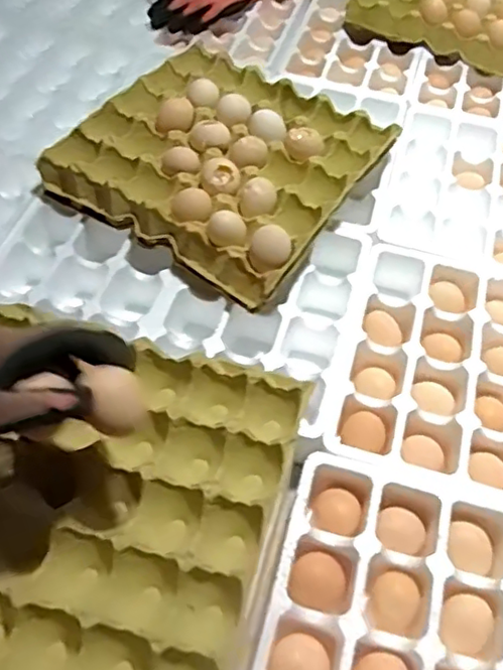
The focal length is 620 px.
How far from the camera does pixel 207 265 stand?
2.007ft

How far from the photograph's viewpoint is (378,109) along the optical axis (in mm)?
774

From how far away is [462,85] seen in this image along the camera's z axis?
2.627 ft

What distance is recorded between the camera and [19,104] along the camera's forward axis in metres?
0.762

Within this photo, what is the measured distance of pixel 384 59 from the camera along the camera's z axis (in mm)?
846

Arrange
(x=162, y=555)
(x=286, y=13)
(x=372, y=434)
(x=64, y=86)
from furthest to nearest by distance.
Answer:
1. (x=286, y=13)
2. (x=64, y=86)
3. (x=372, y=434)
4. (x=162, y=555)

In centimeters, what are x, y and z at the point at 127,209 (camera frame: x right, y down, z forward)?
(-12.8, -13.3, 64.2)

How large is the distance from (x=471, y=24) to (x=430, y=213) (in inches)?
13.15

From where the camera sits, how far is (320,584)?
51.3cm

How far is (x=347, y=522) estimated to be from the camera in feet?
1.751

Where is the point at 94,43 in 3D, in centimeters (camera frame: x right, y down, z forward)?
(-21.2, -39.6, 81.7)

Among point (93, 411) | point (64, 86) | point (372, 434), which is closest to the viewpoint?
point (93, 411)

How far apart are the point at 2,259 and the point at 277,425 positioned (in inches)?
13.41

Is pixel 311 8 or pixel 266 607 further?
pixel 311 8

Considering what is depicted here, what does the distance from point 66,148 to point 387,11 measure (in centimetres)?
49.6

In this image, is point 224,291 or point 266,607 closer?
point 266,607

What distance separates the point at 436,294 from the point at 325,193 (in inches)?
6.37

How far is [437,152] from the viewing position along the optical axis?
735mm

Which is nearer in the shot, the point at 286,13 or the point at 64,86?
the point at 64,86

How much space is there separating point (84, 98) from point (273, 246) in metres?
0.369

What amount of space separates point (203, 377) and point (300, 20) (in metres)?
0.610

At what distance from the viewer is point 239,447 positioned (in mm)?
504

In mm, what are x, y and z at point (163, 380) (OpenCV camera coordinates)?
(-75, 38, 551)
